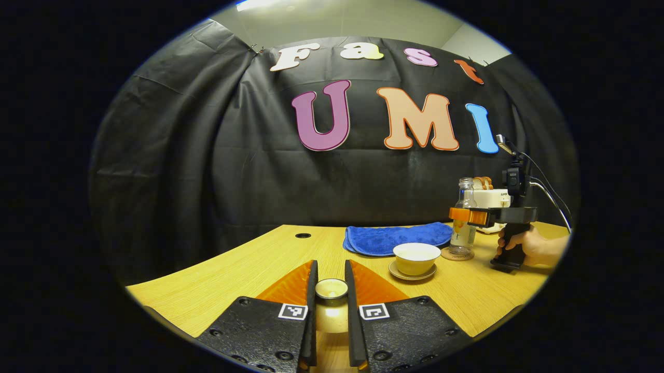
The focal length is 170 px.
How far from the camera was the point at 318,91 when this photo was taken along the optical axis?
1.945ft

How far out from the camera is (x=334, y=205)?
0.677m

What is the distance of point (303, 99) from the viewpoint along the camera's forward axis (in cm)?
61.5

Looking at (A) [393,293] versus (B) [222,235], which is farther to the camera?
(B) [222,235]

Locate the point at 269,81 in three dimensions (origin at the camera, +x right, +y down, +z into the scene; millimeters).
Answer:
(-334, -668, 666)

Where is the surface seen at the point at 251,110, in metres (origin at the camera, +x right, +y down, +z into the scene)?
(-0.379, -0.428, 0.637)

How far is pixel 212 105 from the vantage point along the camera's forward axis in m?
0.503

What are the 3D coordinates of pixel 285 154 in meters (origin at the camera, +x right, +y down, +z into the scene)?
(-0.199, -0.176, 0.680)

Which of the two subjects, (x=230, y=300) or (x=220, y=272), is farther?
(x=220, y=272)

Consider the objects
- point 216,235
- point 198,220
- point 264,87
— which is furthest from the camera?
point 264,87

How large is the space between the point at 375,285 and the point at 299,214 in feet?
2.068

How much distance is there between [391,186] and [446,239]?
32.1cm

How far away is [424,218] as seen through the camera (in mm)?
602

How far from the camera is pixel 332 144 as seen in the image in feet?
1.967

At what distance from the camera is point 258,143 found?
0.665 m

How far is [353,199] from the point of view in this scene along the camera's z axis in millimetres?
655

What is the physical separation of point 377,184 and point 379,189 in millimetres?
25

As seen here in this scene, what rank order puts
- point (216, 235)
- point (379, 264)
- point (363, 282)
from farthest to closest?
point (216, 235) → point (379, 264) → point (363, 282)

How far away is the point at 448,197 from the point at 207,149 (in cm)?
100.2

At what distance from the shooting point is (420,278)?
21.0 centimetres

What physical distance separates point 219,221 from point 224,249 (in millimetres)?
148

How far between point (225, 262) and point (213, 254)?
421 millimetres

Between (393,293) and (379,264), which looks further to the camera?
(379,264)
